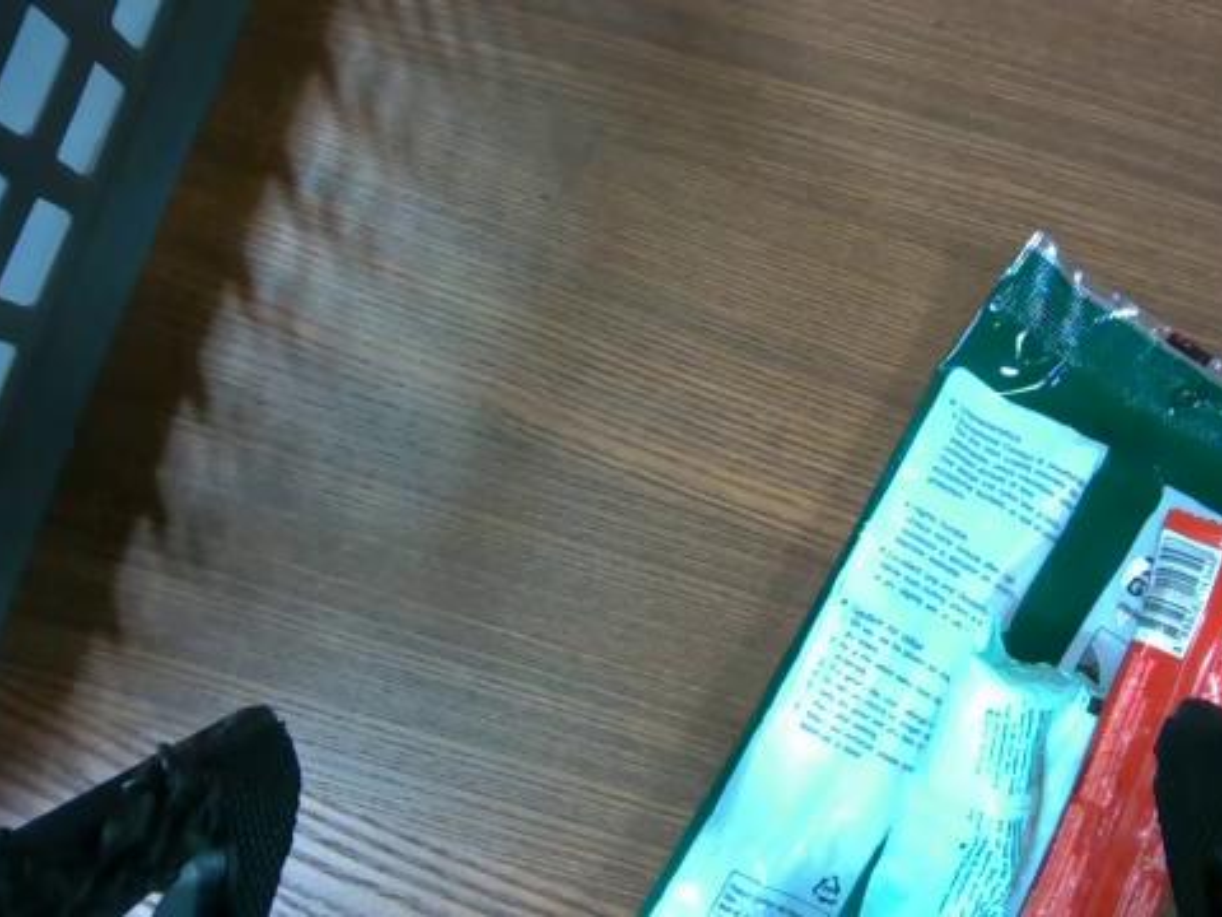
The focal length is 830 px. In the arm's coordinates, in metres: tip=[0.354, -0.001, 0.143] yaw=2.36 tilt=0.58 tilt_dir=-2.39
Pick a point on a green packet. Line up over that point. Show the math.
Green packet: pixel (1090, 429)
Going straight down, the gripper lands at: (717, 638)
Gap right in the picture ≈ 0.110 m
Gap up in the picture ≈ 0.063 m
Picture right, in the arm's axes = (cos(yaw), sin(yaw)) = (cos(2.36), sin(2.36)) = (-0.710, 0.704)
Picture up, in the arm's axes = (-sin(yaw), cos(yaw)) = (-0.704, -0.710)
Move = gap right × picture right + gap up × picture up = 0.110 × (-0.710, 0.704) + 0.063 × (-0.704, -0.710) = (-0.122, 0.033) m
New position = tip + move = (0.354, -0.001) + (-0.122, 0.033) = (0.232, 0.032) m
Length of the move = √((-0.122)² + 0.033²) = 0.126 m
Lined up before moving (within 0.02 m)? 0.126 ≥ 0.02, so no
